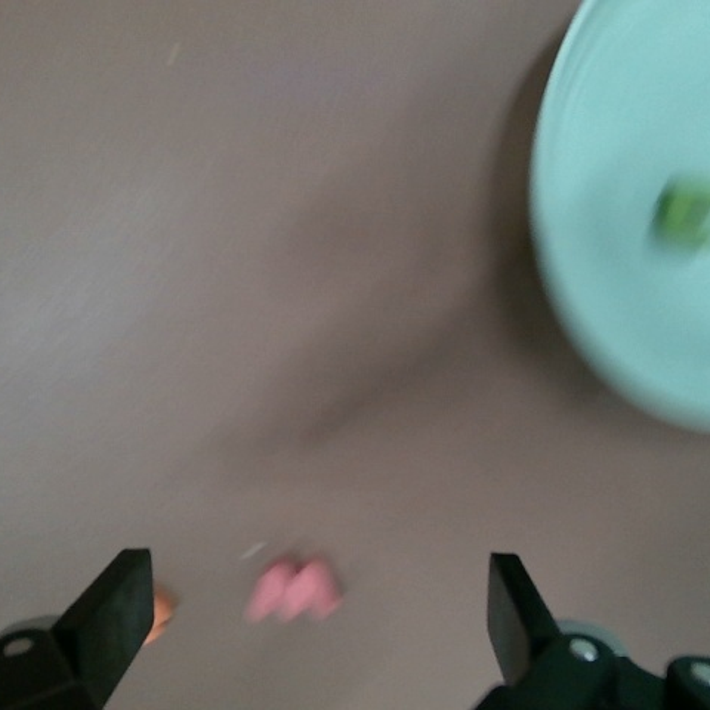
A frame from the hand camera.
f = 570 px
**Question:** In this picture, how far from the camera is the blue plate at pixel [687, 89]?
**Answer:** Close to 217 mm.

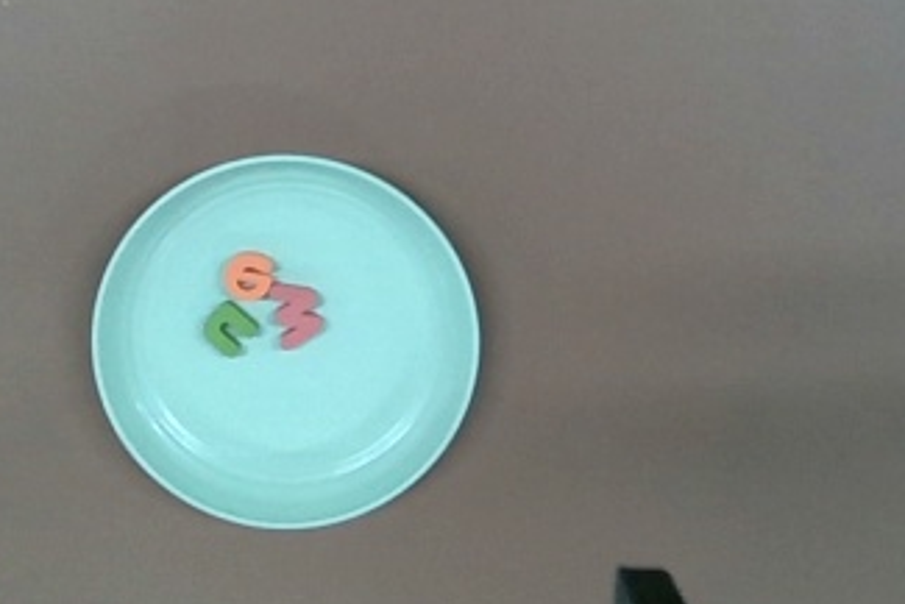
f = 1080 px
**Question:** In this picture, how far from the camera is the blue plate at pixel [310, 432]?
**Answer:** Close to 580 mm.

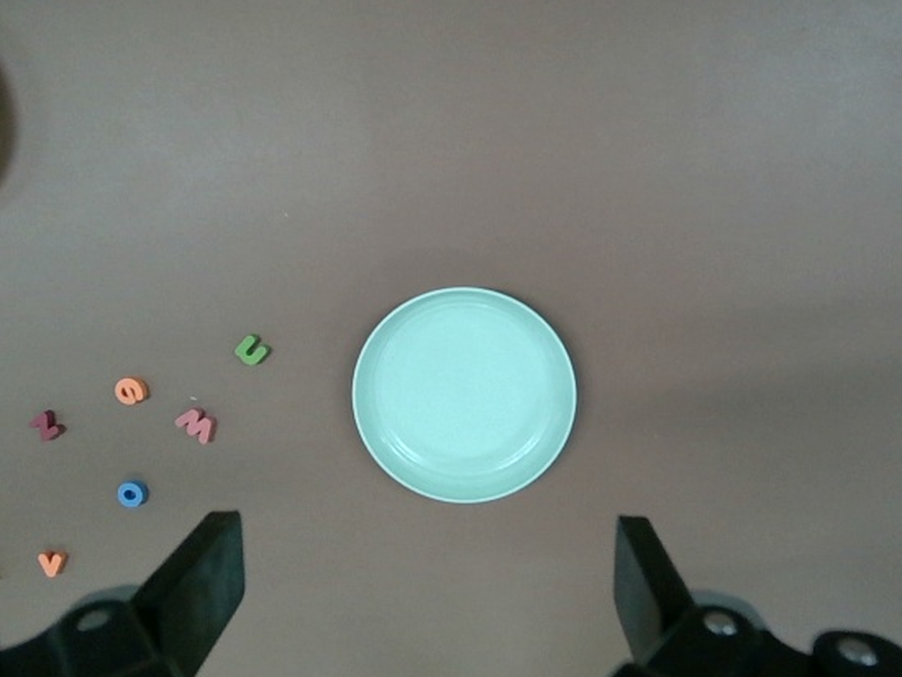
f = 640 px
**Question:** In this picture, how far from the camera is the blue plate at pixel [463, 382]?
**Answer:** Close to 580 mm.

